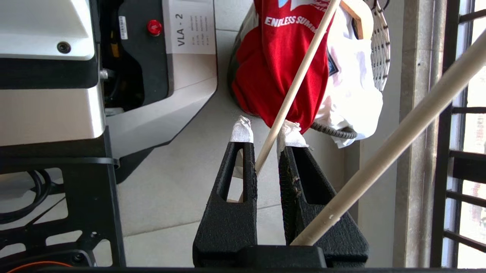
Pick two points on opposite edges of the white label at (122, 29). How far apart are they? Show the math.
Actual span ≈ 4.2 cm
Opposite edges: (121, 16), (124, 39)
Span in the image = √((124 - 121)² + (39 - 16)²) = 23 px
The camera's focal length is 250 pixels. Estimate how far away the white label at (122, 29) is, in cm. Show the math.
Depth = focal length × actual span / span in the image = 250 × 4.2 / 23 = 45.7 cm
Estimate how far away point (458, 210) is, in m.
0.735
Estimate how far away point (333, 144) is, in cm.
95.5
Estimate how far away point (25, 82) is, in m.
0.234
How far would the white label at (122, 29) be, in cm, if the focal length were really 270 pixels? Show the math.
Depth = focal length × actual span / span in the image = 270 × 4.2 / 23 = 49.3 cm
